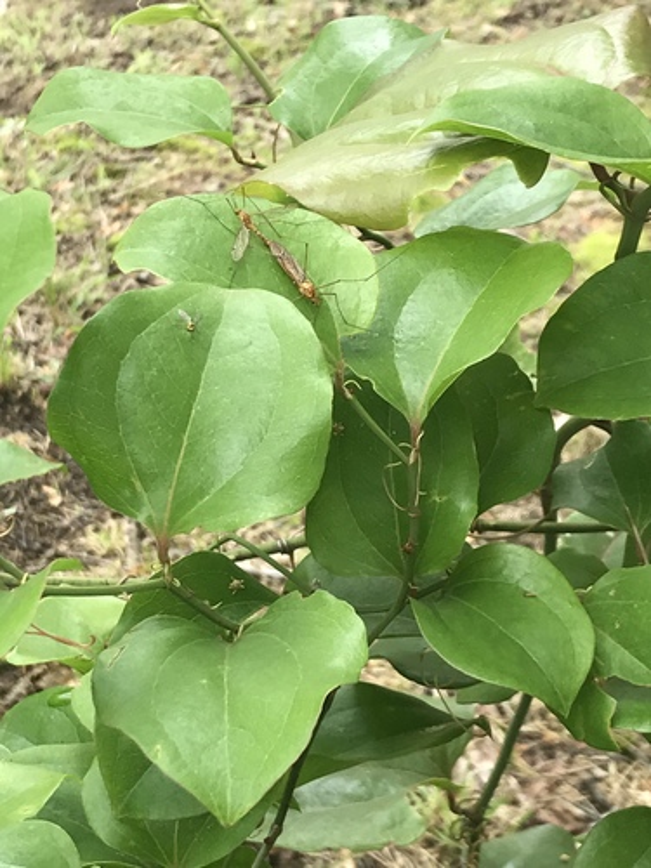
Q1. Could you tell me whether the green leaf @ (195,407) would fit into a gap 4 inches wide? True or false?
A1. true

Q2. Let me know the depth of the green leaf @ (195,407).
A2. 13.2 inches

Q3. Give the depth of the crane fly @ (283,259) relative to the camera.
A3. 14.1 inches

